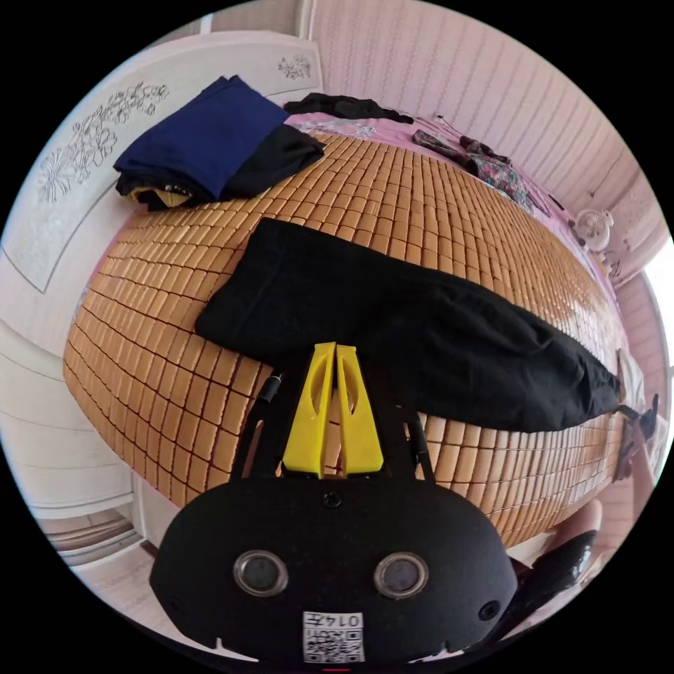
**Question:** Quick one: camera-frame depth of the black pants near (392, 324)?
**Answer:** I'd say 19.1 centimeters.

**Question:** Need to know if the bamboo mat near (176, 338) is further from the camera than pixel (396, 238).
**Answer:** No.

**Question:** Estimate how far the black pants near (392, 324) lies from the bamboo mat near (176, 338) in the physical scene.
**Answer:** It's about 24.0 centimeters.

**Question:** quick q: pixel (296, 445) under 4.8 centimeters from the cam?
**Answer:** No.

